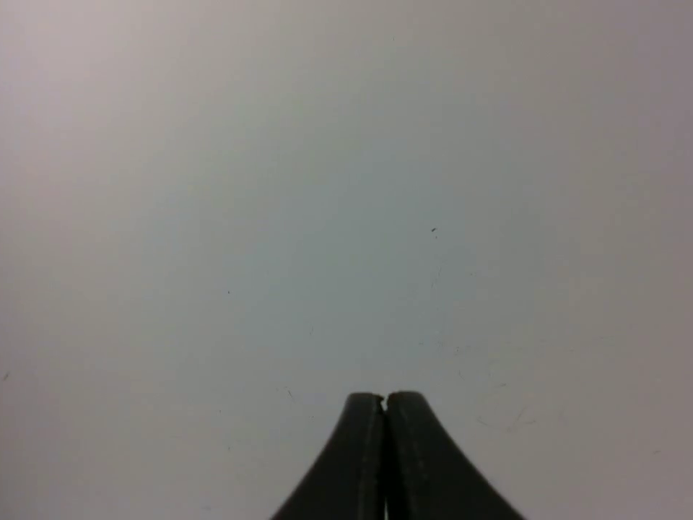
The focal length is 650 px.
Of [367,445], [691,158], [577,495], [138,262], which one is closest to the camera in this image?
[367,445]

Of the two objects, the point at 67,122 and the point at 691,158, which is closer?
the point at 691,158

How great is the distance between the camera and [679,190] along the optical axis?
0.55 meters

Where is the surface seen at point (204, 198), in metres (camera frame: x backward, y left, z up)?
(-0.769, 0.165, 0.072)

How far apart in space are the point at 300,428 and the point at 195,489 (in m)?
0.19

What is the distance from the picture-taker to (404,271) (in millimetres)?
671

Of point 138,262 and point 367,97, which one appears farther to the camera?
point 138,262

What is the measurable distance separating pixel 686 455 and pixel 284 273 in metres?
0.44

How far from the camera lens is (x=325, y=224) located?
0.70m

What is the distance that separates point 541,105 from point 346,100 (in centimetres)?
19.6

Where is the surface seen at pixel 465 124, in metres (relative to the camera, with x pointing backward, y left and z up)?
(-0.622, -0.113, 0.129)

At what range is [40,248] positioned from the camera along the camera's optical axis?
90.1cm

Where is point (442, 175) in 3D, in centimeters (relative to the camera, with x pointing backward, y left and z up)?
(-63.9, -9.4, 8.2)

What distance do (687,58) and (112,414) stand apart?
788 mm

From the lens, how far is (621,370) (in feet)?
1.94

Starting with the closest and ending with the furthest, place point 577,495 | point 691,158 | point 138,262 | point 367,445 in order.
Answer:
point 367,445, point 691,158, point 577,495, point 138,262

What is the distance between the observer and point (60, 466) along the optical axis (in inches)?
37.57

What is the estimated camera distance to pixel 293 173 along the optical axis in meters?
0.71

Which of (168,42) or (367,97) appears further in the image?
(168,42)

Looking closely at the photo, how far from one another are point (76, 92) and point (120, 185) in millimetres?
129

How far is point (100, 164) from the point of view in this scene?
0.83 metres

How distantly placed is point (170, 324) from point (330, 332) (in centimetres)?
22.6

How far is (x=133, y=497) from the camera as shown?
2.949ft
